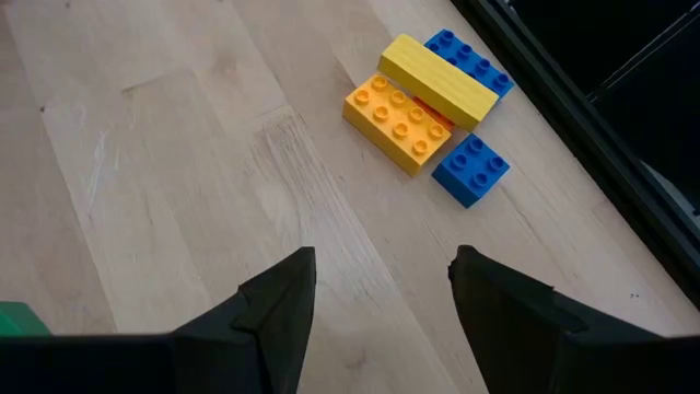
When the wrist drifts left in the image from above the blue block at <470, 170>, is it going away from or toward the green block at <20, 323>? toward
To wedge a folded napkin into the gap between the green block at <20, 323> and the yellow brick at <421, 71>, which side of the green block at <20, 323> should it go against, from the camera's view: left or right? right
Would shoving the blue block at <470, 170> leftward bring it closer to the middle of the picture? yes
In a y-up frame laid over the photo, is the y component of the offset vector from the yellow brick at <421, 71> toward the green block at <20, 323> positive or negative? negative
